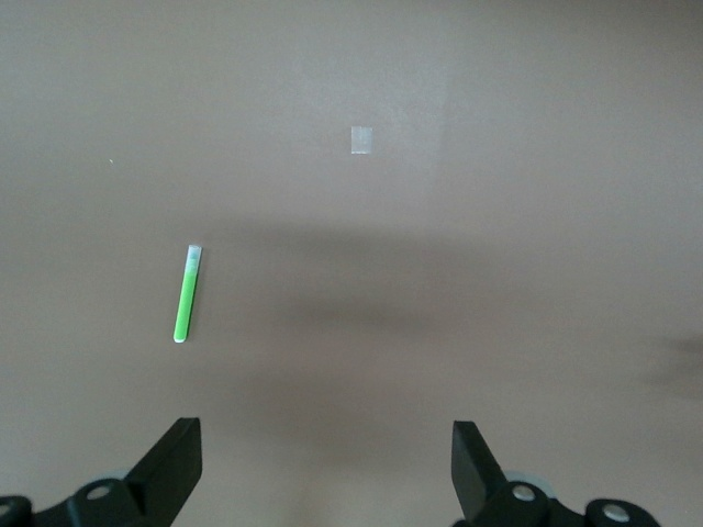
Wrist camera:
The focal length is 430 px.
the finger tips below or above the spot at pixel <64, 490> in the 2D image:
Above.
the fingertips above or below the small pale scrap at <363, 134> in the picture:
Below.
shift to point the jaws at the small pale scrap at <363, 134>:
1.9 centimetres right, 18.8 centimetres up.
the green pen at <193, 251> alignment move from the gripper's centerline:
19.3 centimetres left, 5.0 centimetres up.
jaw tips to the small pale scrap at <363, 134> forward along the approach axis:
34.9 centimetres.
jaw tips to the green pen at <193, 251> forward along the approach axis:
37.5 centimetres.
